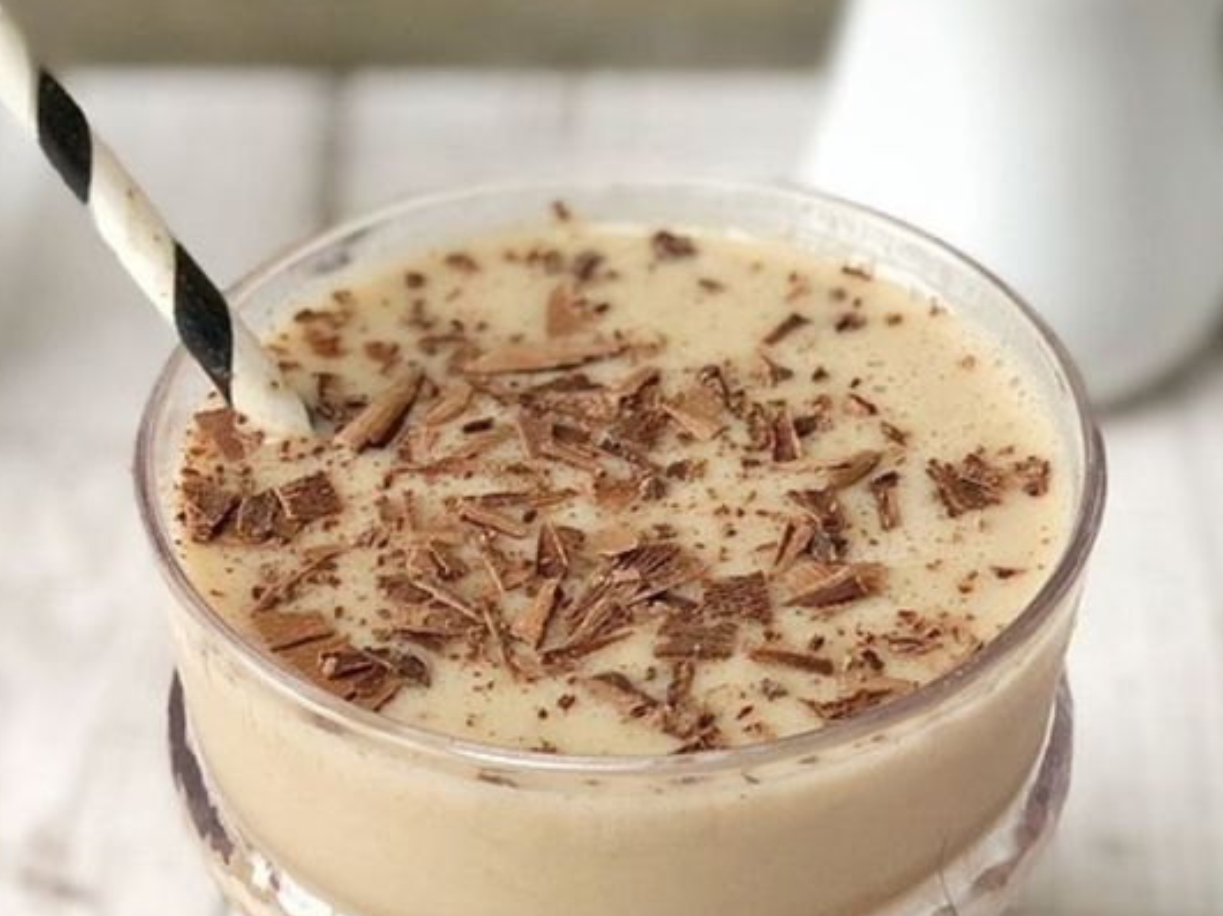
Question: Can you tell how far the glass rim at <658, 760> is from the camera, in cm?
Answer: Roughly 36.0cm from the viewpoint.

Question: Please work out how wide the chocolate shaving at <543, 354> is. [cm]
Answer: Roughly 0.3cm.

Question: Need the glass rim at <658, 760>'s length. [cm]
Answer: My estimate is 8.3cm.

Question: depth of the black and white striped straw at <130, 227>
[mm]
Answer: The depth is 389mm.

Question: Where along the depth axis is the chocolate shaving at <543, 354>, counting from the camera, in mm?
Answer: Looks like 409mm.

